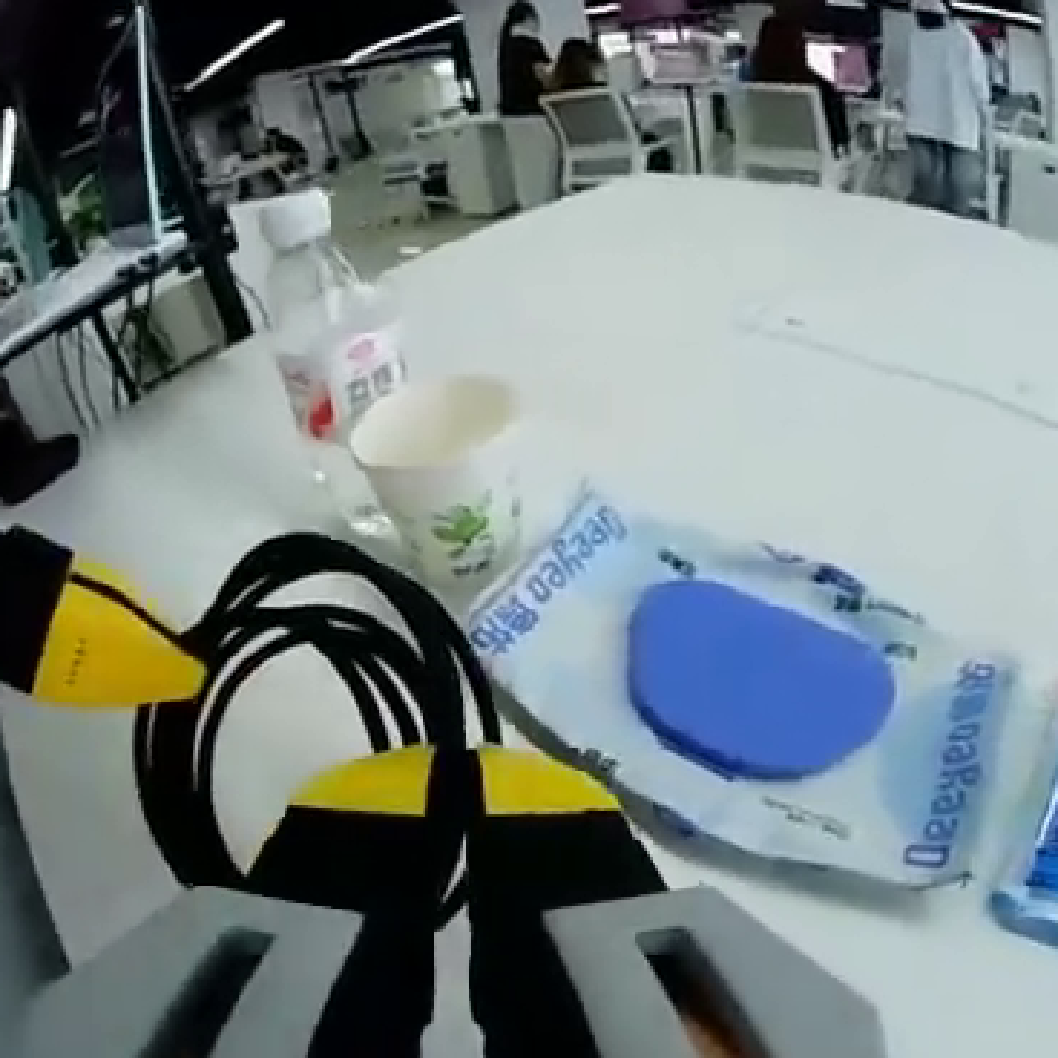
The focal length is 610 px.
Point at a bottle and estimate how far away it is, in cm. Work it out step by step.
Location: (337, 334)
Edges: (284, 378), (401, 348)
Apparent span = sqrt((401 - 284)**2 + (378 - 348)**2) = 121 px
True span ~ 5.6 cm
Depth = focal length * true span / apparent span = 610 * 5.6 / 121 = 28.2 cm
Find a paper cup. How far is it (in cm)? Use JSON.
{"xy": [464, 458], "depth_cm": 22.7}
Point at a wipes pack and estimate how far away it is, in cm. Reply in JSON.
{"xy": [892, 815], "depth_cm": 13.1}
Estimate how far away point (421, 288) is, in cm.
65.3
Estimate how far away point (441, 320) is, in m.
0.560
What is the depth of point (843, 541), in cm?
24.1
